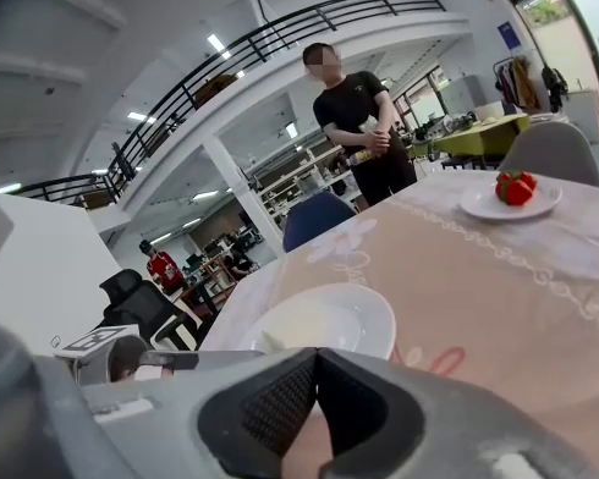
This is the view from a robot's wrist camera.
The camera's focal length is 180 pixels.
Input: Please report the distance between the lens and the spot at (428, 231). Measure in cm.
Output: 22.8
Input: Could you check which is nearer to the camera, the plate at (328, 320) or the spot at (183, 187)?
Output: plate at (328, 320)
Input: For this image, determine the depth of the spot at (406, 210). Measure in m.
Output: 0.324
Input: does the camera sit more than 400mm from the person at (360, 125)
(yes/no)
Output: yes
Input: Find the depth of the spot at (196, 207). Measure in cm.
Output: 467.4
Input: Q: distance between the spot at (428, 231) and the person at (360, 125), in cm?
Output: 96.9
